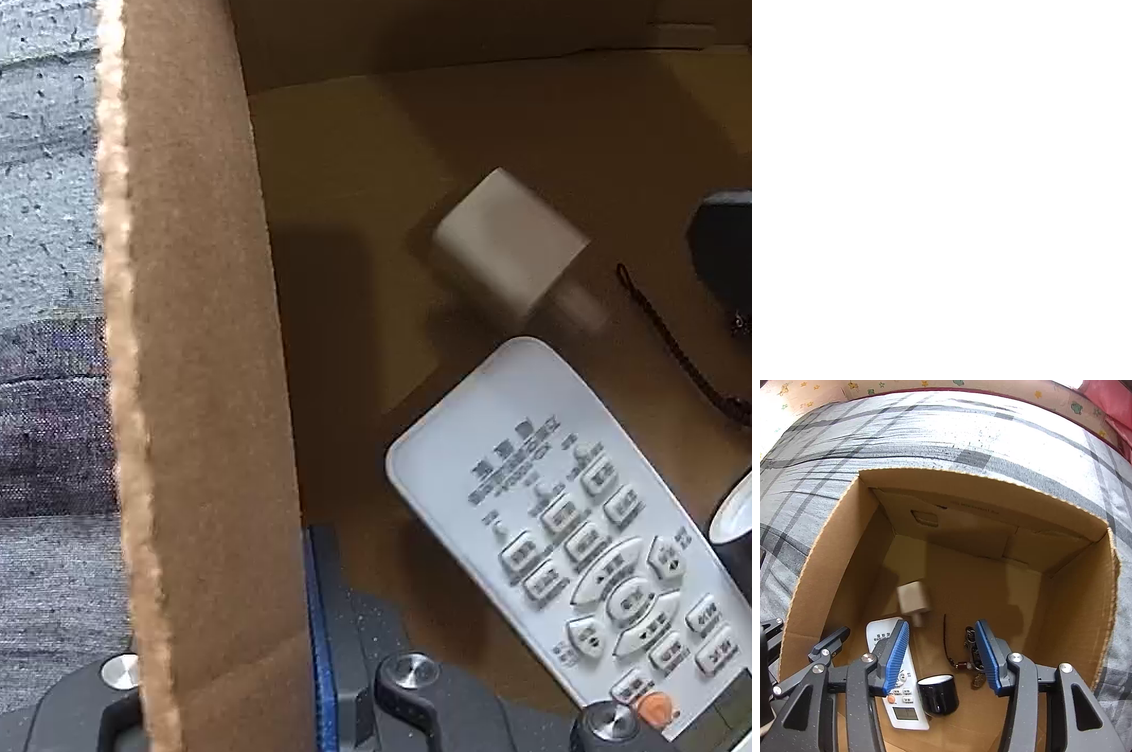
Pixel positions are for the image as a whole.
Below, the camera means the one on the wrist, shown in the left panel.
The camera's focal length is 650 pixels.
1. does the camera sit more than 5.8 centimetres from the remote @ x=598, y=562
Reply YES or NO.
YES.
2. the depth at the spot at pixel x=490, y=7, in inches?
About 6.6 inches.
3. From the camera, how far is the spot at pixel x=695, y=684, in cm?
About 13.0 centimetres.
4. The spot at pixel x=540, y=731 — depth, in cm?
About 7.5 centimetres.
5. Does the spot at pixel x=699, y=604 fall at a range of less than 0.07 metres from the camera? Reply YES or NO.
NO.
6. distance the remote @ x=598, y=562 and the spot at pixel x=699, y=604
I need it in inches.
About 1.2 inches.
